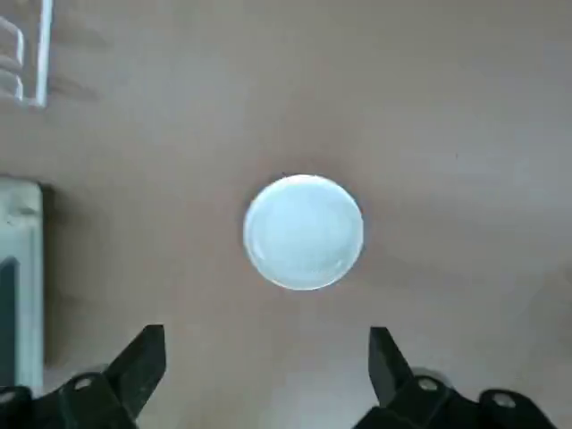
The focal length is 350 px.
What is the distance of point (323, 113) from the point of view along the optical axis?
526mm

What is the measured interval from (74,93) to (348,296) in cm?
53.3

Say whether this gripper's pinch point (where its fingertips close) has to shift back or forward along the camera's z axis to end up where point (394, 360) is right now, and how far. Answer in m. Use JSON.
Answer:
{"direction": "back", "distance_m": 0.042}

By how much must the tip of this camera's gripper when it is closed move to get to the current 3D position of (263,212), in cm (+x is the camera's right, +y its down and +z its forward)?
(-3.0, -6.2, 39.0)

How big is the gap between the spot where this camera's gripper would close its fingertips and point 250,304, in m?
0.444

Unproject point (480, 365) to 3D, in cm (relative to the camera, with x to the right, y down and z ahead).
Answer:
(34.8, 26.4, 62.0)

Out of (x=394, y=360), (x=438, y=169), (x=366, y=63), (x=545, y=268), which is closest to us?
(x=394, y=360)

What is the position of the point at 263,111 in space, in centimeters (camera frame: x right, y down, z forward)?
(-3.7, -16.4, 52.4)

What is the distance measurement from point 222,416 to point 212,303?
223 mm

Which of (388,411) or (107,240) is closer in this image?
(388,411)

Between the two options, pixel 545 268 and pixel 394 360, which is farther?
pixel 545 268

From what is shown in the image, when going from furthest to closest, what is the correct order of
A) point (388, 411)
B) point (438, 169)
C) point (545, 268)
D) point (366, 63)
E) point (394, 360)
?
1. point (545, 268)
2. point (438, 169)
3. point (366, 63)
4. point (394, 360)
5. point (388, 411)

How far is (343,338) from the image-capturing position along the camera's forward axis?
0.603 m

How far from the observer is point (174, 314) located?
58.8 cm

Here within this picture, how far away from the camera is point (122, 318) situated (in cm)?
58.8

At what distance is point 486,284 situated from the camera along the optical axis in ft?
1.928

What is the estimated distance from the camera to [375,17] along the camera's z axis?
50.0cm

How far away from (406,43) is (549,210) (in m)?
0.357

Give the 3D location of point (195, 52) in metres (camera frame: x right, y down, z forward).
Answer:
(-0.135, -0.245, 0.505)

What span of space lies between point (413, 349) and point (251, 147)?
1.459ft

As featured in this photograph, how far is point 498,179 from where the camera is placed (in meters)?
0.551

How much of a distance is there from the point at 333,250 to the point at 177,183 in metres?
0.271

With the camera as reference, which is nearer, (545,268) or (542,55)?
(542,55)

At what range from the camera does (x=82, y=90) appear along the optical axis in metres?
0.513

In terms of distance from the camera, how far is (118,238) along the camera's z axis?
560mm

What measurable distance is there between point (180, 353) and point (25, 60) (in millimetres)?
516

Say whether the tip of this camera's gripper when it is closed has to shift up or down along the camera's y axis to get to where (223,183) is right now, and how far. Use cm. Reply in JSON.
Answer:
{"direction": "up", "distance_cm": 10.7}
